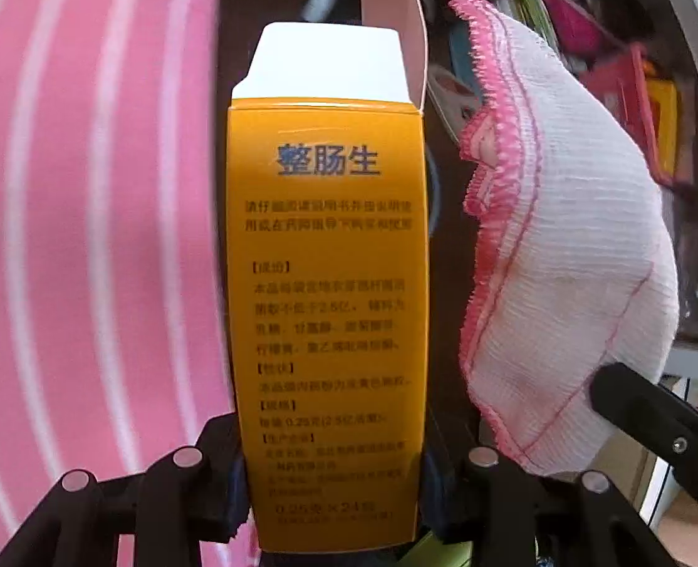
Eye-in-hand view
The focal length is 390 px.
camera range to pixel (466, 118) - 864mm
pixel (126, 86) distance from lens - 224mm
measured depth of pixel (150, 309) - 258mm
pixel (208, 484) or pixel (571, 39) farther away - Pixel (571, 39)
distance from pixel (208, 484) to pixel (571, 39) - 956mm
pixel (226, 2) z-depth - 650mm
